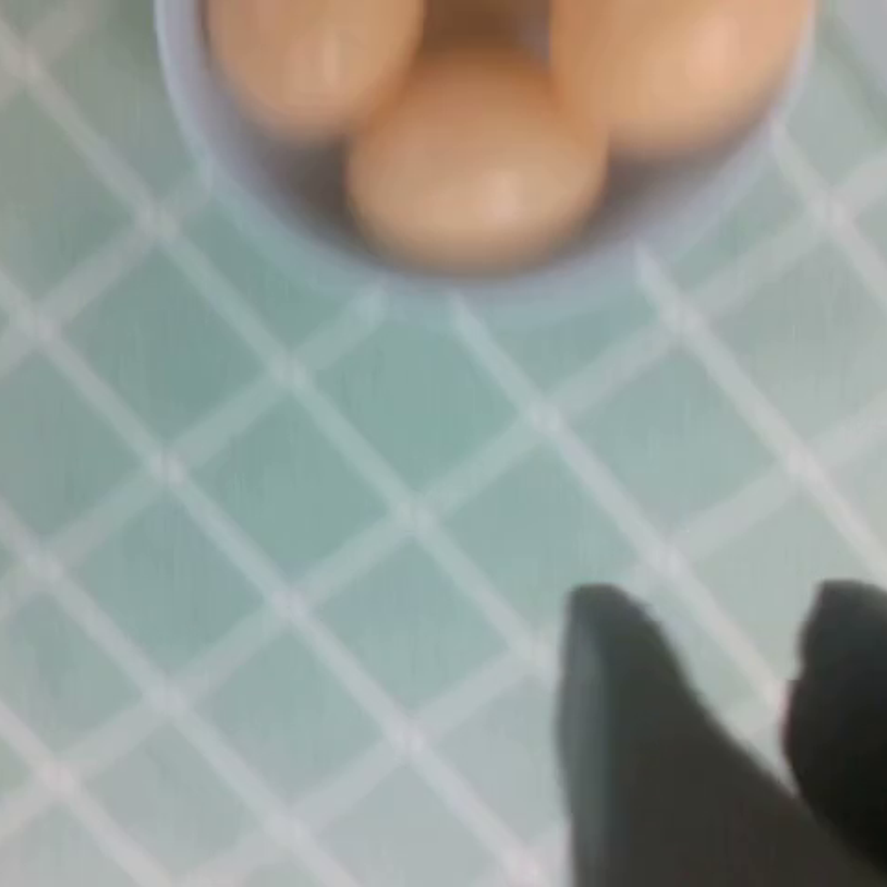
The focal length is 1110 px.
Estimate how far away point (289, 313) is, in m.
0.27
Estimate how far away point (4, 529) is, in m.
0.29
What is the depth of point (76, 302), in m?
0.27
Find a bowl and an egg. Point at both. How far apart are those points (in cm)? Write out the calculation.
Bowl: at (281, 189), depth ≈ 23.3 cm
Egg: at (475, 174), depth ≈ 22.5 cm
Offset in the image plane ≈ 3.9 cm
Depth offset = 23.3 − 22.5 = 0.8 cm
Straight-line distance = √(offset in the image plane² + depth offset²) = √(3.9² + 0.8²) = 4.0 cm
